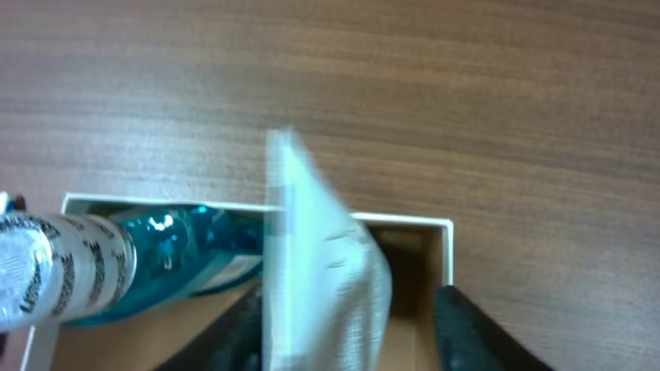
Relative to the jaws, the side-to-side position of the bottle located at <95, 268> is 3.1 inches left.
